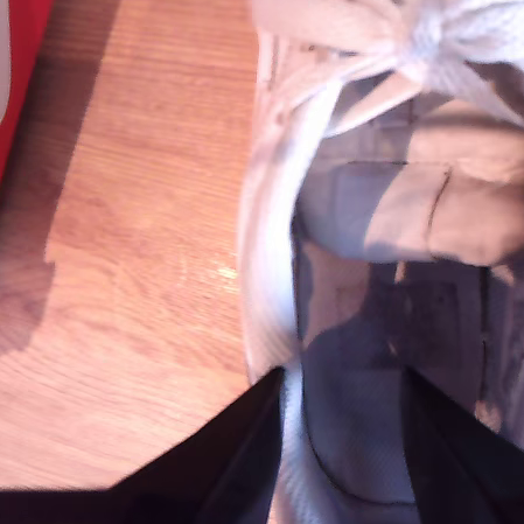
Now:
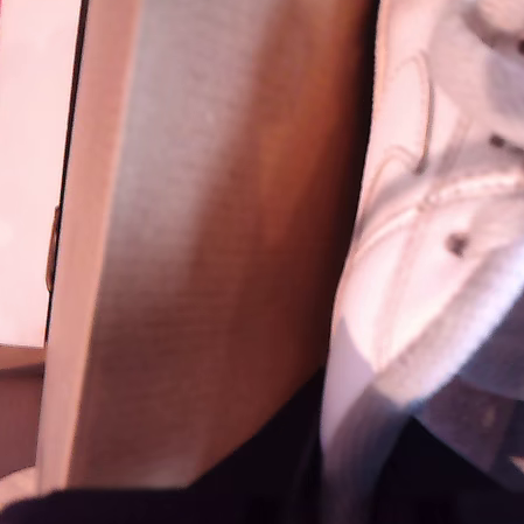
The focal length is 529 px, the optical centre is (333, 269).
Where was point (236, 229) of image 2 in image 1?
out of view
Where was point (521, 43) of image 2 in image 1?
out of view
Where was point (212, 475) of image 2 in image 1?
on the gripper
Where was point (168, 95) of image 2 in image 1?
out of view
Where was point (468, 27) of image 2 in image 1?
out of view
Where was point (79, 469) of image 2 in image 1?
out of view
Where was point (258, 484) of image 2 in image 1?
on the gripper
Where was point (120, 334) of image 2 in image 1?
out of view
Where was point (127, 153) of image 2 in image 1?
out of view
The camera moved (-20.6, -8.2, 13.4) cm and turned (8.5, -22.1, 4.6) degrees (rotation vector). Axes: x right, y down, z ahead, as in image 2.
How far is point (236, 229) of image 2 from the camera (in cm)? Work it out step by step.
Match in image 1: out of view, so can't triangulate
Depth by eye ≈ 12.2 cm
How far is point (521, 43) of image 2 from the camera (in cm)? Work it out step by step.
Match in image 1: out of view, so can't triangulate
Depth by eye ≈ 9.3 cm
